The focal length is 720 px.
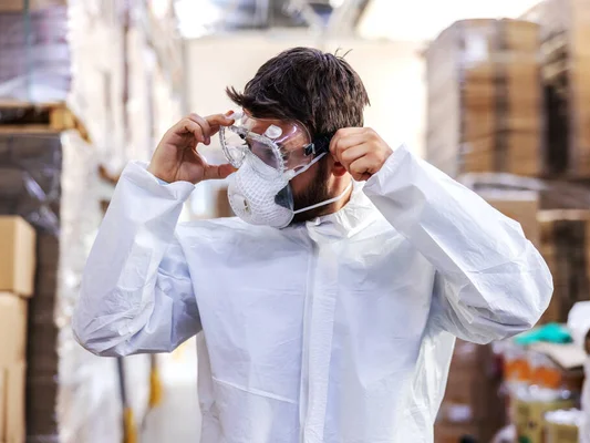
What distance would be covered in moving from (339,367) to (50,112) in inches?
63.7

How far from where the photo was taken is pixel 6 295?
2242mm

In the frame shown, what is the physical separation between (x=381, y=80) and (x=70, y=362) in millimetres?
4853

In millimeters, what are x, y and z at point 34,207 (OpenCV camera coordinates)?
(-896, -48, 2498)

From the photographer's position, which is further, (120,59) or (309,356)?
(120,59)

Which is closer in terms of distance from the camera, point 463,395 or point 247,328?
point 247,328

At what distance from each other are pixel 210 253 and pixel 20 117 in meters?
1.44

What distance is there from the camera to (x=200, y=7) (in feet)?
20.1

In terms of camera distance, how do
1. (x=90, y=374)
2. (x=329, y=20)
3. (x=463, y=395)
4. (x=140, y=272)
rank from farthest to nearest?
(x=329, y=20)
(x=463, y=395)
(x=90, y=374)
(x=140, y=272)

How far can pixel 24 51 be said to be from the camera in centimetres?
250

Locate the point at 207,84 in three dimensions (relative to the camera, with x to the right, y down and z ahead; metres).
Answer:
(-0.81, -1.27, 6.72)

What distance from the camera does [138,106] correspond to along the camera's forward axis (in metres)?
3.94

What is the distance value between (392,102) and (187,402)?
3328mm

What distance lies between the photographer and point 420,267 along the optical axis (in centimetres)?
141

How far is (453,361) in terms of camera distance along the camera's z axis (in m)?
3.70

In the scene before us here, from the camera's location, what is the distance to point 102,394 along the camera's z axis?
323 cm

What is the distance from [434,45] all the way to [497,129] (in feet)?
2.48

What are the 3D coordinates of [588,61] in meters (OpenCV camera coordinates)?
(1.66, -0.91, 4.08)

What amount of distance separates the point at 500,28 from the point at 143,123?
206cm

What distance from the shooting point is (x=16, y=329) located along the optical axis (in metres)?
2.35

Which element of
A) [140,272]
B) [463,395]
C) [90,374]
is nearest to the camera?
[140,272]

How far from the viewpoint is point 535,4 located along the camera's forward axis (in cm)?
393

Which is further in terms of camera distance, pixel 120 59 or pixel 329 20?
pixel 329 20
